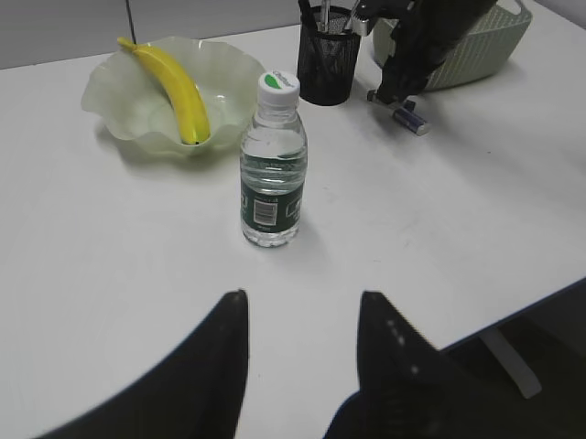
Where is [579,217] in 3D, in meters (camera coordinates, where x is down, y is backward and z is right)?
(0.016, -0.496, 0.312)

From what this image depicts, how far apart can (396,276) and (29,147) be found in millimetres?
420

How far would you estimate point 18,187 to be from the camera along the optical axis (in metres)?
0.463

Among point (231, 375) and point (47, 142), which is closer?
point (231, 375)

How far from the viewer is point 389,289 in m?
0.412

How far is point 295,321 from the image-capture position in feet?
1.255

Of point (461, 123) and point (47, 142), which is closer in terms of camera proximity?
point (47, 142)

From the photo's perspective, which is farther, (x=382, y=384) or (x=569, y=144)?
(x=569, y=144)

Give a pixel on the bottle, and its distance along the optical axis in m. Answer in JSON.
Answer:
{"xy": [272, 165], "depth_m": 0.358}

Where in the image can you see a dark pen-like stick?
(306, 9)

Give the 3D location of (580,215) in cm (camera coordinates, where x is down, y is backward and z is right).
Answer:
(1.4, -49.9, 31.6)

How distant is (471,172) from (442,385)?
0.499 meters

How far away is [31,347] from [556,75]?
77.5 centimetres

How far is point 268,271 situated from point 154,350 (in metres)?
0.118

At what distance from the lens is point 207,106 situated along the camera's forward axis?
588 mm

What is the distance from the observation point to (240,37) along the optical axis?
72.6 centimetres

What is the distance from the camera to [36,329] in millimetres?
360

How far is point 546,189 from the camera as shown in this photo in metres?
0.523

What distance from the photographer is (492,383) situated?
1.081m
